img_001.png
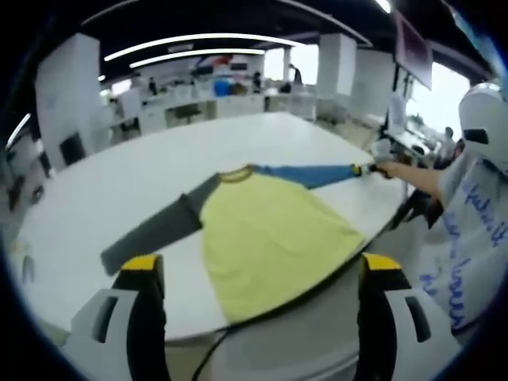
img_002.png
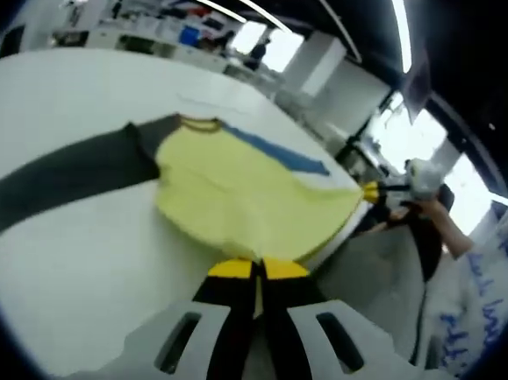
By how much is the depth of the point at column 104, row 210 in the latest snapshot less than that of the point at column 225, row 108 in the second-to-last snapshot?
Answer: 84.2 in
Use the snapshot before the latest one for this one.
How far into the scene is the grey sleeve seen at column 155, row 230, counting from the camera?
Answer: 14.5 in
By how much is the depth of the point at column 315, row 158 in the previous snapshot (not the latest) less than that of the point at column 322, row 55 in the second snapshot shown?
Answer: 101.6 in
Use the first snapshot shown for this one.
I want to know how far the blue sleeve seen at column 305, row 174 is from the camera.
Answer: 23.5 in
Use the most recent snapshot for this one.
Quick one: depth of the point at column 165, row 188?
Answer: 9.6 in
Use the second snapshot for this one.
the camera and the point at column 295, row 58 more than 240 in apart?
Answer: nope
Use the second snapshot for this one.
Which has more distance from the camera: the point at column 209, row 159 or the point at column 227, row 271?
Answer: the point at column 209, row 159
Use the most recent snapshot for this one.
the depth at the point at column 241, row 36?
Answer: 191.3 in
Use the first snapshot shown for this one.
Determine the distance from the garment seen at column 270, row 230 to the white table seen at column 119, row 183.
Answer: 25.0 in
